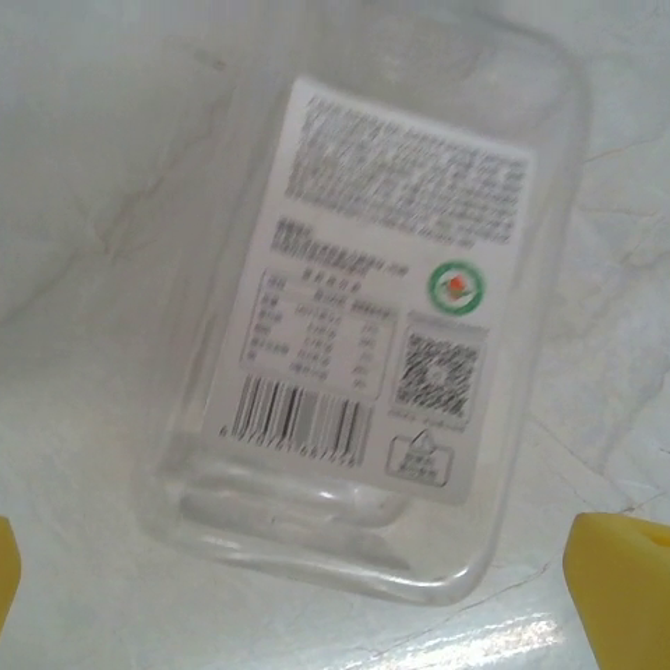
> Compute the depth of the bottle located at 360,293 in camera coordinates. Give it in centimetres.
The depth is 12.1cm.
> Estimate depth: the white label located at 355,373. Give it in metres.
Approximately 0.120m.
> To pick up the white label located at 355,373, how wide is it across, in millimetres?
Just about 59mm.
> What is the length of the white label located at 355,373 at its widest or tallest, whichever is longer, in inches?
3.3in end to end.
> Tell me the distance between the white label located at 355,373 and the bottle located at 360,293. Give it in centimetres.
Estimated: 1.8cm.
